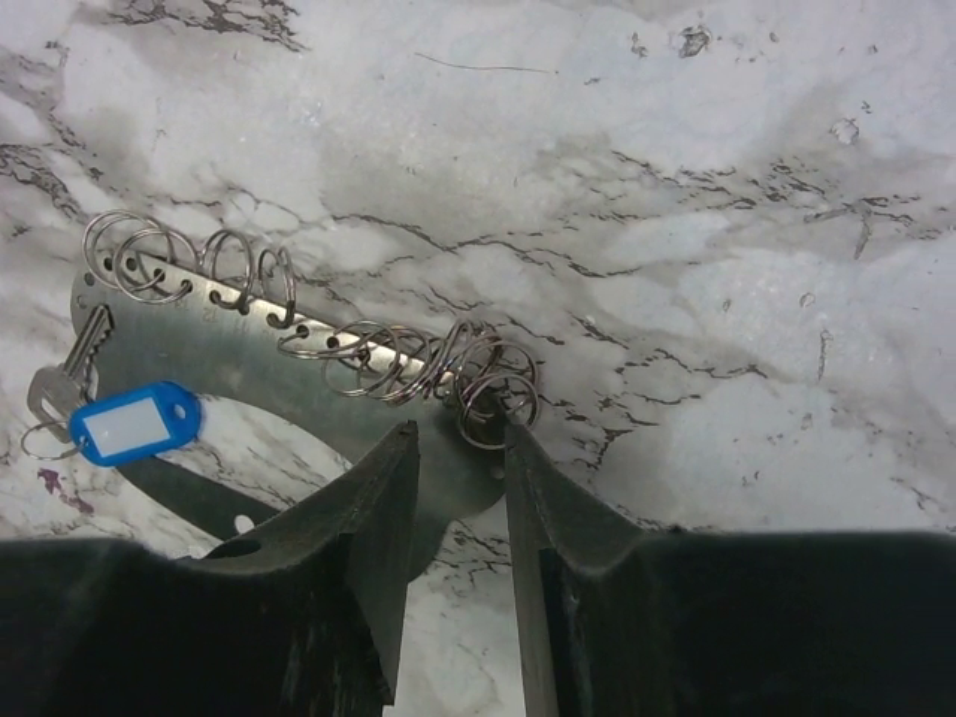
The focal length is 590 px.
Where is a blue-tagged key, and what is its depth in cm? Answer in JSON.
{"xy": [154, 418], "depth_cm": 18.6}
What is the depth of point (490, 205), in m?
0.156
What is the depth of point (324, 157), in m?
0.163
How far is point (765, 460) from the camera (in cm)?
15.2
